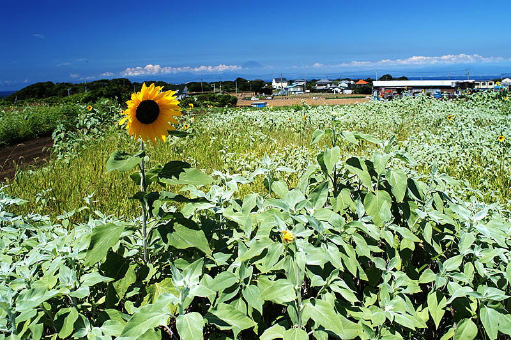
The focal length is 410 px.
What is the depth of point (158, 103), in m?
1.211
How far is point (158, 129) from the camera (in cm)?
120.7
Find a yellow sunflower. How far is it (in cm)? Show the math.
Location: (151, 114)
Opposite edges: (133, 135), (170, 91)
Span in the image = sqrt((170 - 133)^2 + (135 - 91)^2) = 57 px
Real span: about 17.0 cm
Distance from the camera = focal length * real span / span in the image = 410 * 17.0 / 57 = 122.3 cm
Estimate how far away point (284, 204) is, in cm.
119.8
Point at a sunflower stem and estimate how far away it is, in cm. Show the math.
Location: (144, 204)
Opposite edges: (141, 138), (145, 262)
Span in the image = sqrt((145 - 141)^2 + (262 - 138)^2) = 124 px
Real span: about 35.4 cm
Distance from the camera = focal length * real span / span in the image = 410 * 35.4 / 124 = 117.0 cm
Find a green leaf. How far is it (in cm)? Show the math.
Location: (183, 174)
Opposite edges: (160, 170), (212, 179)
Span in the image = sqrt((212 - 160)^2 + (179 - 170)^2) = 53 px
Real span: about 14.8 cm
Distance from the camera = focal length * real span / span in the image = 410 * 14.8 / 53 = 114.5 cm
